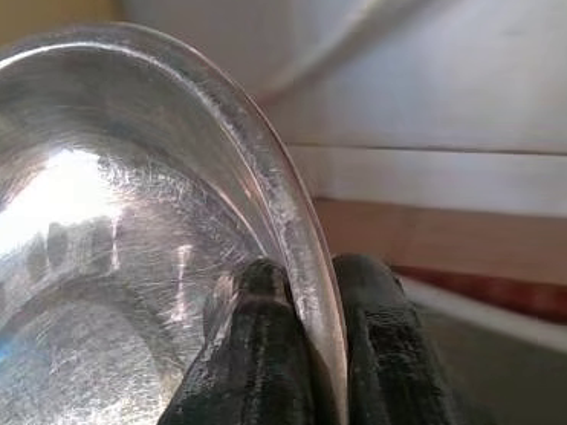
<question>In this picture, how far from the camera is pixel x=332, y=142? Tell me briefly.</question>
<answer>15.0 inches from the camera.</answer>
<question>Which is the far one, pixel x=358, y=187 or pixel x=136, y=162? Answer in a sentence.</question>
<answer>That would be pixel x=358, y=187.</answer>
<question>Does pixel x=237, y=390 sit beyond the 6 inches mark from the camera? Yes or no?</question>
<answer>No</answer>
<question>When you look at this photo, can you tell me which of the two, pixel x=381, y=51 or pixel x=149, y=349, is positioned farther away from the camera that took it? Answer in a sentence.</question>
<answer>Pixel x=381, y=51 is farther.</answer>
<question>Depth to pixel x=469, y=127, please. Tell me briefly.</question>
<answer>About 13.7 inches.</answer>
